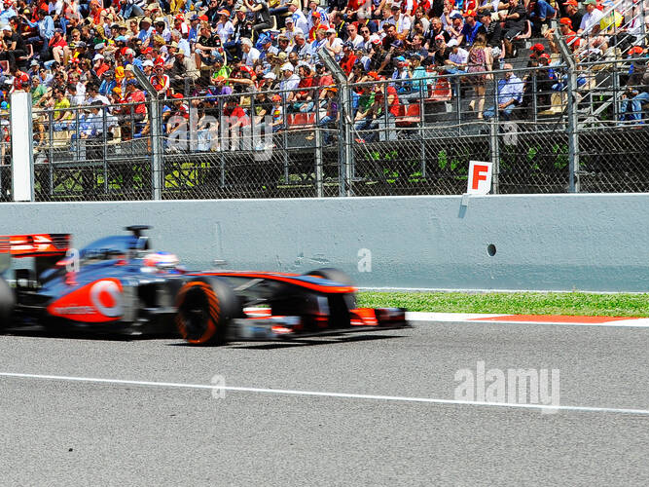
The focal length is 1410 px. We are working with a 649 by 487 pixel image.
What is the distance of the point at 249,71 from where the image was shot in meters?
18.0

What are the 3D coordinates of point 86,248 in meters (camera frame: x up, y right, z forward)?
(-0.04, -1.79, 10.56)

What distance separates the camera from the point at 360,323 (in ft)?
32.5

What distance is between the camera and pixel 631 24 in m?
16.6

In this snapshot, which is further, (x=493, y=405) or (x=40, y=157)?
(x=40, y=157)

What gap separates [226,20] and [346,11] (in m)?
1.82

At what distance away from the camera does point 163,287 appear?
1016cm

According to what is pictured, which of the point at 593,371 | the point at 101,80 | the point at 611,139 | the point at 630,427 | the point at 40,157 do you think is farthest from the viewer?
the point at 101,80

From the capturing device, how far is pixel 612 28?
651 inches

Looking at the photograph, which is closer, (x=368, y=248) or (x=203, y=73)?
(x=368, y=248)

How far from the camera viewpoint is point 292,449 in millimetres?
6221

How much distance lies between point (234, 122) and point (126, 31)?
7.84 meters

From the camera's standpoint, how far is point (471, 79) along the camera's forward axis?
13.9 meters

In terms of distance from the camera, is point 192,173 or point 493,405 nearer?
point 493,405

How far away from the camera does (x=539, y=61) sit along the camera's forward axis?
15.6 meters

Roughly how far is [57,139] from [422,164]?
4.46m

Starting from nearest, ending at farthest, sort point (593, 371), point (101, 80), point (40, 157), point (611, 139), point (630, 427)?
point (630, 427)
point (593, 371)
point (611, 139)
point (40, 157)
point (101, 80)

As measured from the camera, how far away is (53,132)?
1593 centimetres

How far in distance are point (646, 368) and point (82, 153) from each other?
28.8ft

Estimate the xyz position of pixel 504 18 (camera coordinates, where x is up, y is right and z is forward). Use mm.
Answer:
(2778, 2215, 17542)

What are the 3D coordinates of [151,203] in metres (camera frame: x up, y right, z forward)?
(0.44, -1.87, 15.24)

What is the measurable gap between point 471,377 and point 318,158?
6325 millimetres

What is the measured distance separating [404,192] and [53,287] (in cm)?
451
